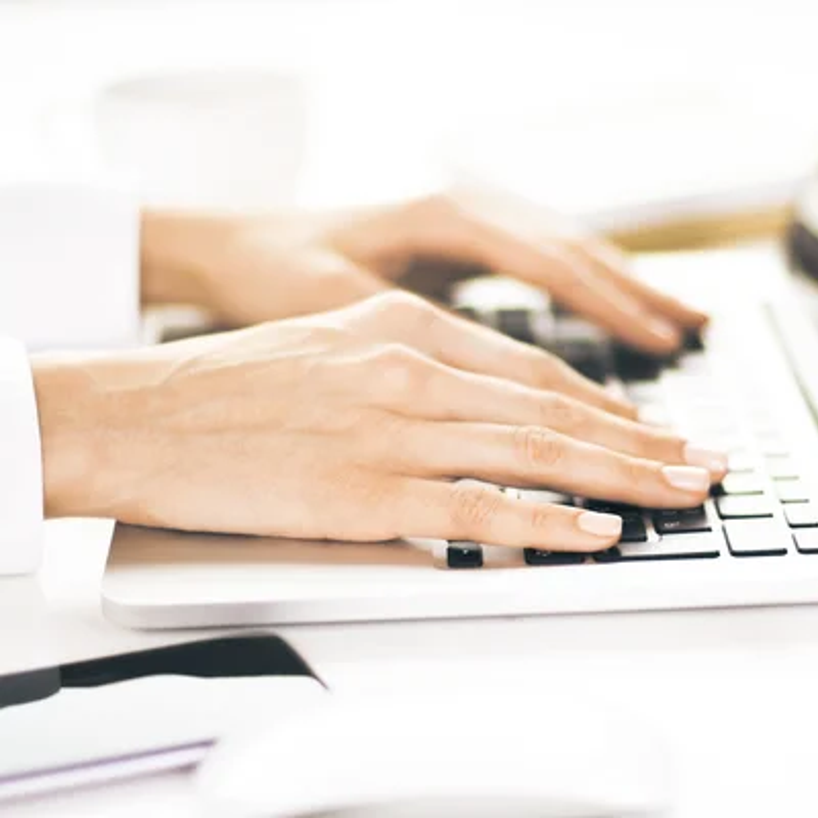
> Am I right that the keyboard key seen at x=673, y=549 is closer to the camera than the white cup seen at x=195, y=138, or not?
Yes
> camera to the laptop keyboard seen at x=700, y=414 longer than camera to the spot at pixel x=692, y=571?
Yes
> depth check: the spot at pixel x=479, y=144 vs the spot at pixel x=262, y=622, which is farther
The spot at pixel x=479, y=144
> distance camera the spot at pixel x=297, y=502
56.8 cm
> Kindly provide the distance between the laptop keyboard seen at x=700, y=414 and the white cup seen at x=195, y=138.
23.9 cm
